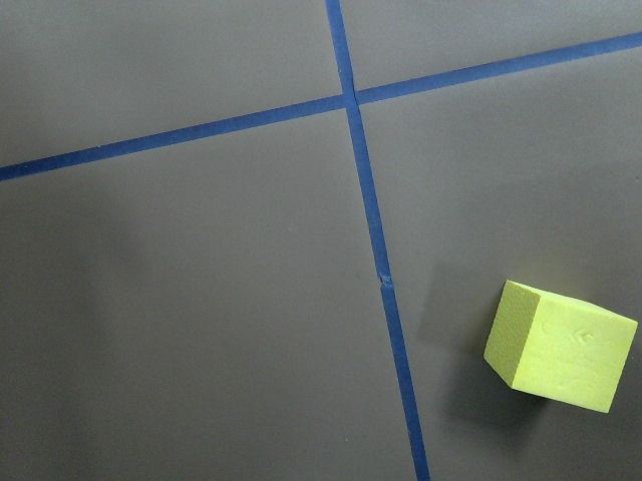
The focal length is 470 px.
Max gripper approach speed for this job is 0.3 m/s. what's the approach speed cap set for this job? 0.3 m/s
Estimate the camera's range to the blue tape at pixel 366,199. In centimeters, please. About 34.1 cm.
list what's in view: yellow block, blue tape lines, grey surface
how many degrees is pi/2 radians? Pi/2 radians is 90 degrees.
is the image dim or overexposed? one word Dim
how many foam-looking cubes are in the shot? There is one cube.
How far is the point at 325,147 away from the point at 334,121 in centimeters? Around 2.0 cm, point to point.
